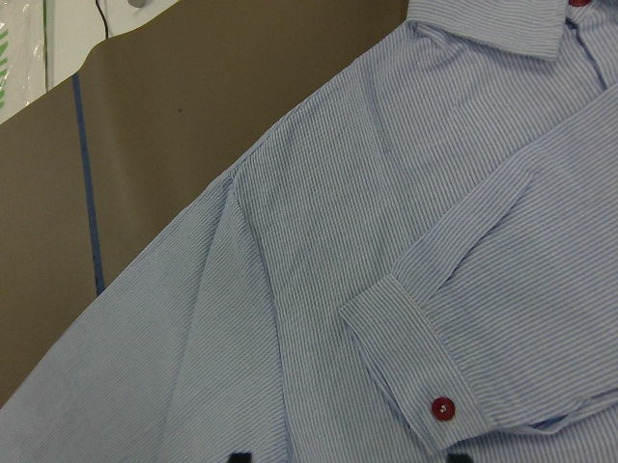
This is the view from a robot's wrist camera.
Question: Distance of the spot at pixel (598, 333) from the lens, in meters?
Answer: It's about 0.237 m away.

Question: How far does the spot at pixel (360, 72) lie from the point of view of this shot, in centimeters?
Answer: It's roughly 33.1 cm from the lens.

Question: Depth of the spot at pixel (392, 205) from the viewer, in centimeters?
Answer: It's roughly 30.2 cm from the lens.

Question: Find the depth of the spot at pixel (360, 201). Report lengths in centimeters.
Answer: Somewhere near 31.2 cm.

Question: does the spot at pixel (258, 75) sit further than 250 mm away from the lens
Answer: yes

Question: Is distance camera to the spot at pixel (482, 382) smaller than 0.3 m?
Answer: yes

